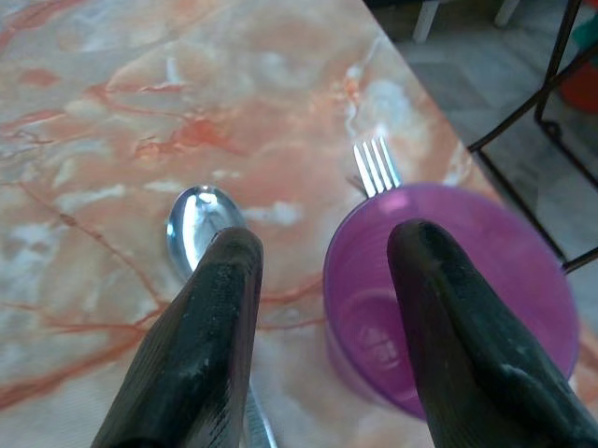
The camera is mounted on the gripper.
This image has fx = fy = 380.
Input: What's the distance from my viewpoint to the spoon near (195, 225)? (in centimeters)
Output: Roughly 18.6 centimetres from the viewpoint.
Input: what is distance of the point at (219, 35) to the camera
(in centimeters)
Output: Roughly 30.0 centimetres.
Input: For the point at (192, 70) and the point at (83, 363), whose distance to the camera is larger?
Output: Farther: the point at (192, 70)
